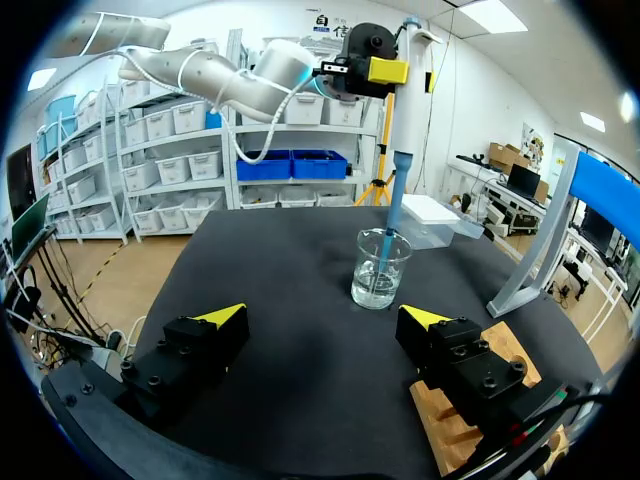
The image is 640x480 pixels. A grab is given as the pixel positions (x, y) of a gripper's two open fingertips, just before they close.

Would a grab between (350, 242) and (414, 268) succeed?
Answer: Yes

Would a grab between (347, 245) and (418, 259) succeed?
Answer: Yes

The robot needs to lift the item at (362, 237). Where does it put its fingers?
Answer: [[347, 245], [417, 261]]

